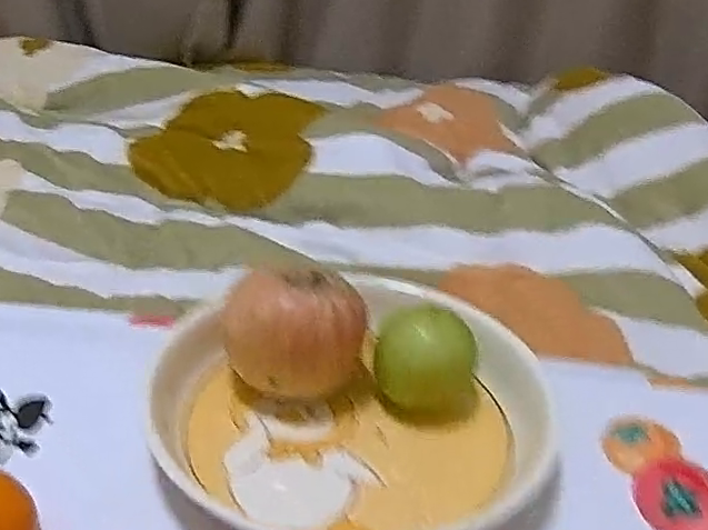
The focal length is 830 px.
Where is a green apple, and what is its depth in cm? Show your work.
Pixel: (427, 351)
Opposite edges: (421, 413), (429, 305)
Size in pixels = √((429 - 421)² + (413 - 305)²) = 108 px
Real size ≈ 5.3 cm
Distance = focal length · real size / size in pixels = 830 · 5.3 / 108 = 40.7 cm
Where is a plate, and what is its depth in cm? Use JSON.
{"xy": [512, 377], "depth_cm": 42.2}
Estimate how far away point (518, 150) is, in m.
1.17
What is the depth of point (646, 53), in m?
1.32
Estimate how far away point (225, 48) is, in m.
1.29
